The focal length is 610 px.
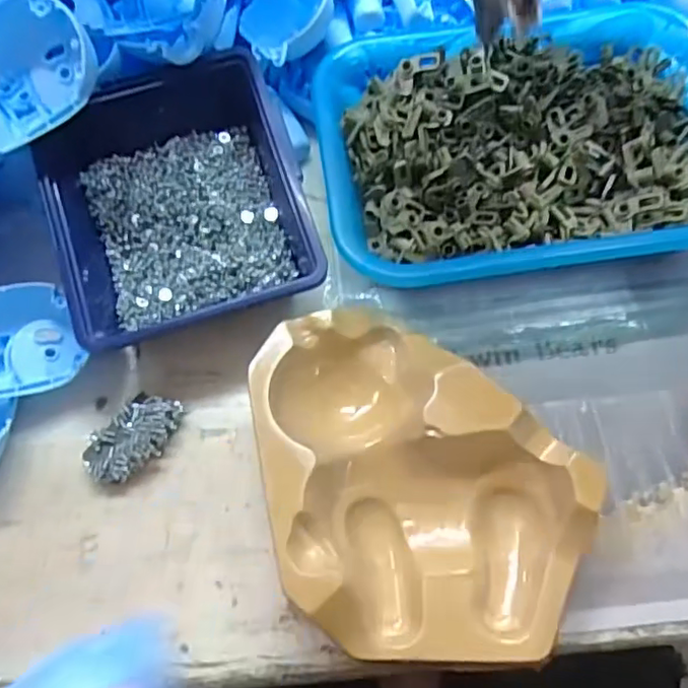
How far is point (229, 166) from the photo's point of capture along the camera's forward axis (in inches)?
15.98

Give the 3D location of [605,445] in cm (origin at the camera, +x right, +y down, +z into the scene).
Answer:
(15.0, 5.9, 35.3)

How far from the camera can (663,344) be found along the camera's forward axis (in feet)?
1.222

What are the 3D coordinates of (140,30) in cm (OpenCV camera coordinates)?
(-12.8, -19.7, 38.3)

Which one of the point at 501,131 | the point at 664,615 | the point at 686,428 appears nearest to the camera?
the point at 664,615

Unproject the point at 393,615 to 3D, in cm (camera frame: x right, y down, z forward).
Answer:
(2.4, 13.5, 30.5)

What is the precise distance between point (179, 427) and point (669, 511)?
0.281m

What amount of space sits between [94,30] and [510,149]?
26.7cm

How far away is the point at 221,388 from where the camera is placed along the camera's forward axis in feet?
1.250

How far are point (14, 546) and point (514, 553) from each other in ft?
0.897

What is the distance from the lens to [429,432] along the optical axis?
309 millimetres

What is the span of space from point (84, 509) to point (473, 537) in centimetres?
21.8

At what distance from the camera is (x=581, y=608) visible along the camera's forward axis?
32.1 cm

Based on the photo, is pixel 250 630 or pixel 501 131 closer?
pixel 250 630

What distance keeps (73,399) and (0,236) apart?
127 mm

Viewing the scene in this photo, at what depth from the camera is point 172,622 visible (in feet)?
1.075

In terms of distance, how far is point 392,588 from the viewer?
30.9cm

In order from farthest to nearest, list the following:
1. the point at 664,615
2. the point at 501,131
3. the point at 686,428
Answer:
the point at 501,131 > the point at 686,428 > the point at 664,615

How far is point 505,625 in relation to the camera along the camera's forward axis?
0.295 m

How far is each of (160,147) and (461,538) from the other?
0.307 meters

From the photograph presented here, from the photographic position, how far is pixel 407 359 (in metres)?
0.348

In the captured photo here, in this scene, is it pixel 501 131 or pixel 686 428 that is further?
pixel 501 131

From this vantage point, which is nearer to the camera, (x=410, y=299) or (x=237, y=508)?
(x=237, y=508)
